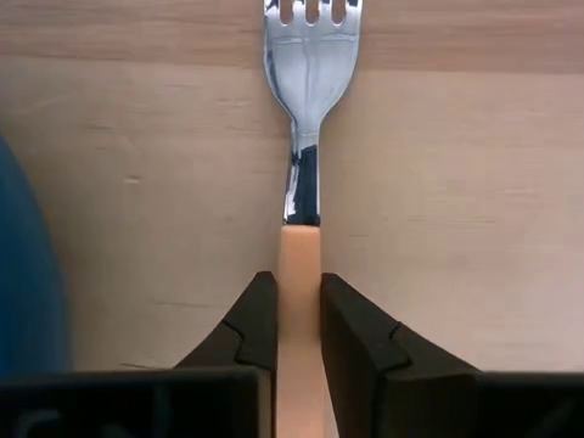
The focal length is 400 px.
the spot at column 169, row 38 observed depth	10.5 cm
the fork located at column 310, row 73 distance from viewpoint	9.8 cm
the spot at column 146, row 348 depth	12.2 cm
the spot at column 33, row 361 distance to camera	8.5 cm
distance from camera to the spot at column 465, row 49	10.2 cm
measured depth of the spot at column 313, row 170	10.0 cm
